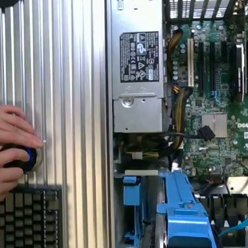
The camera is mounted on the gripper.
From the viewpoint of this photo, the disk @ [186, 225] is 0.10 metres away.
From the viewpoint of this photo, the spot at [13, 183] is 0.48 metres away.
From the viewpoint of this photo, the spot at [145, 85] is 0.33 metres away.
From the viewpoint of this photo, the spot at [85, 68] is 0.53 metres away.
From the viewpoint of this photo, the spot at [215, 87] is 0.45 metres away.
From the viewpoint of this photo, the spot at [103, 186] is 0.51 metres away.
